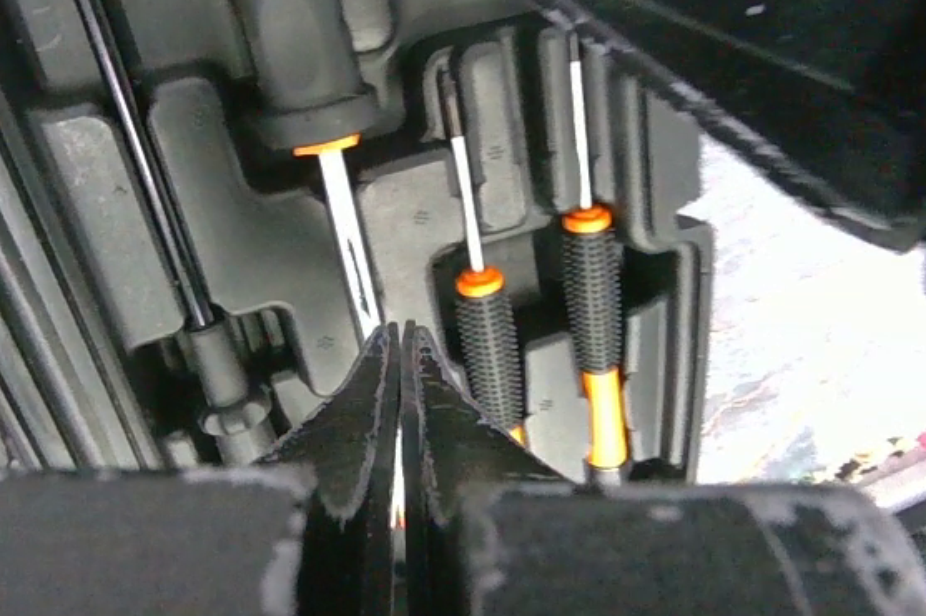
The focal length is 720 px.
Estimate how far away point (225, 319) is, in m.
0.16
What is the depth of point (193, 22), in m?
0.14
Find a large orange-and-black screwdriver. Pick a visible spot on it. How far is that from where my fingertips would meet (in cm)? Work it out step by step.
Where the fingertips would meet: pixel (400, 344), depth ≈ 14.9 cm
Large orange-and-black screwdriver: pixel (592, 256), depth ≈ 18.1 cm
Ahead = object depth - fingertip depth = 18.1 - 14.9 = 3.2 cm
Right of the fingertips ≈ 4.8 cm
Down from the fingertips ≈ -1.8 cm
Distance = sqrt(ahead^2 + right^2 + down^2) = sqrt(3.2^2 + 4.8^2 + (-1.8)^2) = 6.0 cm
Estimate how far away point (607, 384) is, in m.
0.20
